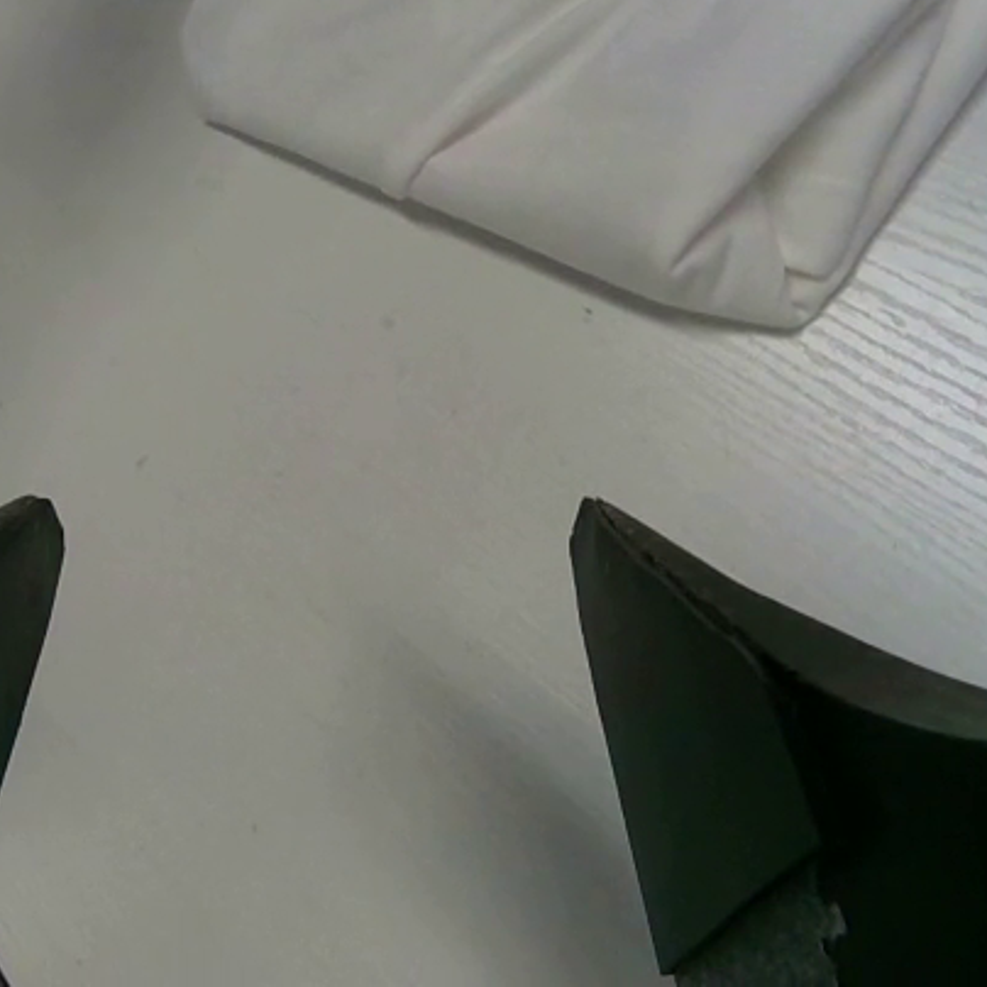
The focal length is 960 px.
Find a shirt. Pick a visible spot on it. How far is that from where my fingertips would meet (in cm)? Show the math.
Where the fingertips would meet: at (314, 522), depth ≈ 14.9 cm
Shirt: at (648, 62), depth ≈ 25.9 cm
Ahead = object depth - fingertip depth = 25.9 - 14.9 = 11.0 cm
Right of the fingertips ≈ 8.6 cm
Down from the fingertips ≈ -11.3 cm
Distance = √(ahead² + right² + down²) = √(11.0² + 8.6² + (-11.3)²) = 18.0 cm
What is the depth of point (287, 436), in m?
0.347
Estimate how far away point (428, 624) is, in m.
0.305
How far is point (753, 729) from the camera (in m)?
0.084
